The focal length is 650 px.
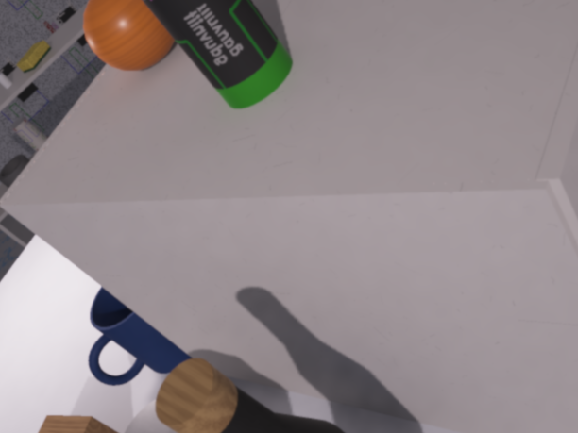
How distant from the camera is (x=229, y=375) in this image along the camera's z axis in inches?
23.24

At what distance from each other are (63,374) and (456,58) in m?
0.62

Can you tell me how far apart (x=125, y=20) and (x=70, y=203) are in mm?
127

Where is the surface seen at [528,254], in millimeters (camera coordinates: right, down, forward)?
(87, 14, 237)

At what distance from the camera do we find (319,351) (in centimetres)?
42.6

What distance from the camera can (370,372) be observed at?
1.368 ft

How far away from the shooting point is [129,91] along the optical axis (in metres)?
0.46

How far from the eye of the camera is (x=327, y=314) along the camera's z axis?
1.207ft

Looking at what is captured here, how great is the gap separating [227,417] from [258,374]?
0.28 m

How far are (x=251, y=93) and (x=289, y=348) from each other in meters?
0.19

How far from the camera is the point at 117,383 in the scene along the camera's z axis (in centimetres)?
62.5

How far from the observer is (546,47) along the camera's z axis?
0.25 meters

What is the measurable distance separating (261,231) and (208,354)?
10.73 inches

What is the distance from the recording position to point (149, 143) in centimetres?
38.9

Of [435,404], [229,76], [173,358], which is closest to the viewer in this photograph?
[229,76]

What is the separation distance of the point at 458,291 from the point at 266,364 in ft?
0.84

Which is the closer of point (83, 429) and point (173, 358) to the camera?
point (83, 429)

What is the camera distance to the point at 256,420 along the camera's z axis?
27.8cm

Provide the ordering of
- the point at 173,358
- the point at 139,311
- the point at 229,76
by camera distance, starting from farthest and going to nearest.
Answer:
the point at 173,358 > the point at 139,311 > the point at 229,76

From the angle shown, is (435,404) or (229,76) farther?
(435,404)

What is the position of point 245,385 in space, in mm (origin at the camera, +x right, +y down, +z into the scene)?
(-39, 150, 576)

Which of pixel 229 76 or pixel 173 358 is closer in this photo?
pixel 229 76

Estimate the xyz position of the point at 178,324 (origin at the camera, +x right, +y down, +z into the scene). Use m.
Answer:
(-0.088, 0.087, 0.521)
